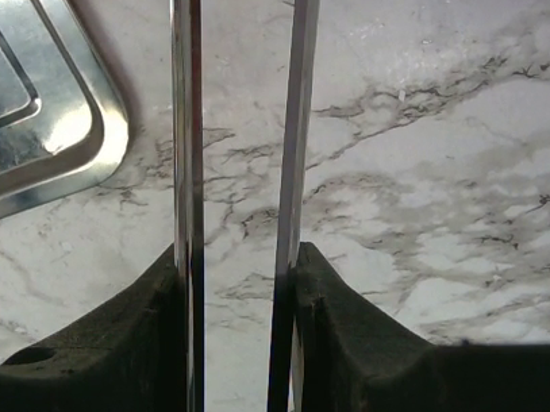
Question: How far off is the spot at pixel <525, 330> from whoever took this picture?
Answer: 30.0 cm

Question: Q: distance between the spot at pixel <379, 247> and the spot at pixel <518, 287>?
Answer: 7.8 cm

Question: Which of the two, the spot at pixel <352, 305> or the spot at pixel <549, 33>, is further from the camera?
Answer: the spot at pixel <549, 33>

Question: I'm trying to figure out if the spot at pixel <502, 145> or the spot at pixel <46, 251> is closer to the camera. Which?
Answer: the spot at pixel <502, 145>

Question: If I'm looking through this camera, how far away is the spot at pixel <518, 287>?
Answer: 28.5 cm

Question: What's the distance from my viewpoint to the spot at pixel <379, 247>?
Answer: 27.8 cm

